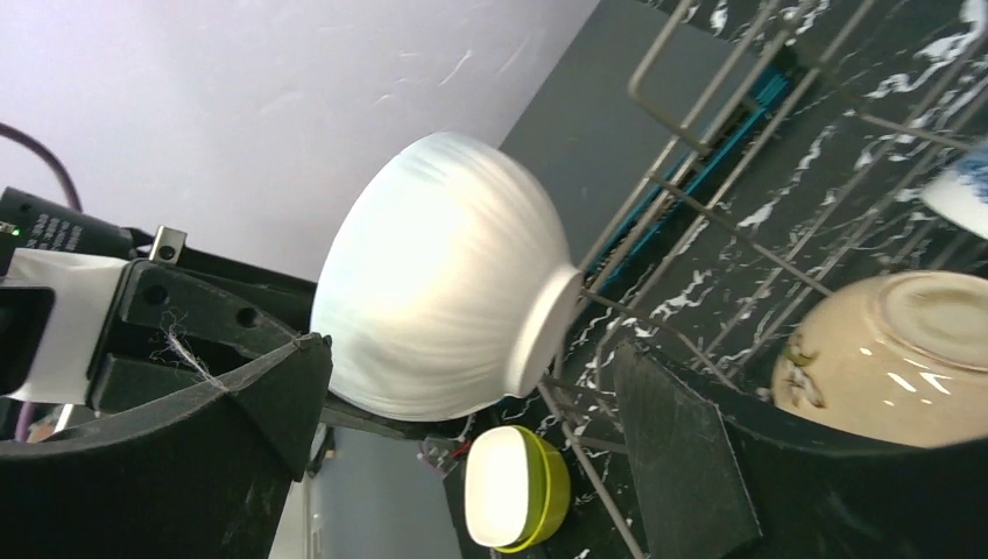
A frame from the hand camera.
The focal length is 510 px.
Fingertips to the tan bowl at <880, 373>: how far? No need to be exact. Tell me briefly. 17 centimeters.
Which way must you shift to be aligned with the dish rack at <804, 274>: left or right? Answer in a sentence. Pretty sure it's right.
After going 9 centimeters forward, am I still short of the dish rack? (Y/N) Y
